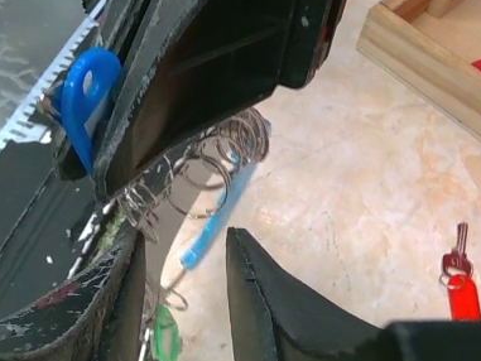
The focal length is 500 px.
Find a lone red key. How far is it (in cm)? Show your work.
Pixel: (460, 288)
Edges: (441, 276), (472, 271)
Size in pixels = √((472 − 441)² + (276 − 271)²) = 31 px
Real size ≈ 2.6 cm
Depth = focal length × real size / size in pixels = 500 × 2.6 / 31 = 41.9 cm
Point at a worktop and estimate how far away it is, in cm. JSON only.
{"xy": [365, 182], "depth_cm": 42.9}
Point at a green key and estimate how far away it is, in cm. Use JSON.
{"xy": [164, 336], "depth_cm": 35.8}
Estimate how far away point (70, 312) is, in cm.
8.3
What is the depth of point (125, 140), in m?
0.118
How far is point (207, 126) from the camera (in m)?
0.152
